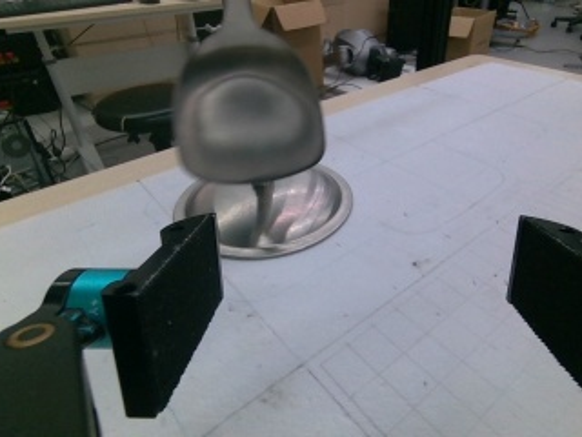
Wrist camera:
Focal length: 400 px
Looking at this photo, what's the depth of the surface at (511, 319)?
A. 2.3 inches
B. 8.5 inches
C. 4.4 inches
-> B. 8.5 inches
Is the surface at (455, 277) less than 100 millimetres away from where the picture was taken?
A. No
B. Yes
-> A. No
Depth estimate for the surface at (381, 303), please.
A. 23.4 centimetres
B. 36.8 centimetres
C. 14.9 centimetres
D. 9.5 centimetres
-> A. 23.4 centimetres
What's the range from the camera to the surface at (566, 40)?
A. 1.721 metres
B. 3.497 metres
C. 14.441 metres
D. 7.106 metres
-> B. 3.497 metres
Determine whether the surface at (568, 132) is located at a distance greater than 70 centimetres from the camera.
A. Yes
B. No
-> B. No
